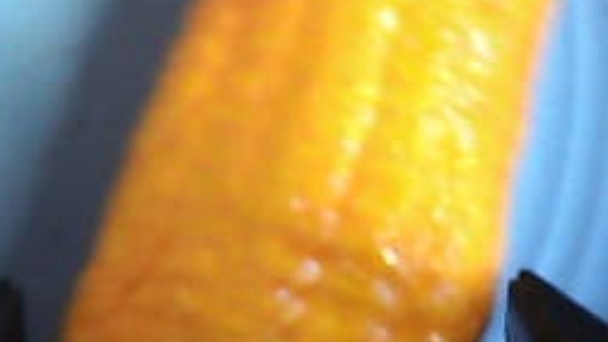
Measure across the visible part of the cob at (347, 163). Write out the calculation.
True size ≈ 4.5 cm
Opposite edges: (141, 118), (508, 199)
Size in the image = √((508 − 141)² + (199 − 118)²) = 376 px
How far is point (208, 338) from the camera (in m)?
0.11
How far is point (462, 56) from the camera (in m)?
0.13
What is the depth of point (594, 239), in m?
0.19
